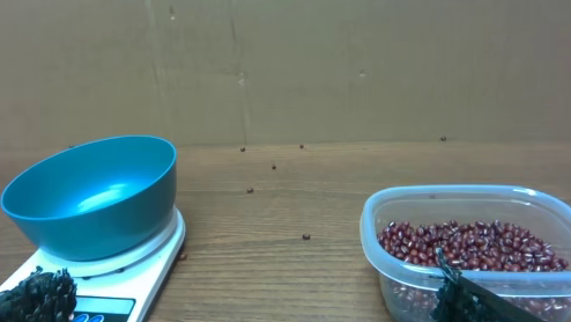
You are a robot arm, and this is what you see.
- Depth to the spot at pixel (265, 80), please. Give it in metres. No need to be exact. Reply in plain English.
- In camera coordinates, the spot at pixel (265, 80) has a depth of 0.60 metres.
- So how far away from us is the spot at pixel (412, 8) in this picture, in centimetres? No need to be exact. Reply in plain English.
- The camera sees the spot at pixel (412, 8) at a depth of 53 centimetres.
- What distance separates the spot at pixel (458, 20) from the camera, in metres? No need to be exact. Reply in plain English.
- The camera sees the spot at pixel (458, 20) at a depth of 0.53 metres.
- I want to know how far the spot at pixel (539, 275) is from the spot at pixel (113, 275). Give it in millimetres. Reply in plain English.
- The spot at pixel (113, 275) lies at a distance from the spot at pixel (539, 275) of about 333 millimetres.
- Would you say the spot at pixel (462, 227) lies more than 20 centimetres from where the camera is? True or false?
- true
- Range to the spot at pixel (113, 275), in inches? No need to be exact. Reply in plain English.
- The spot at pixel (113, 275) is at a depth of 13 inches.
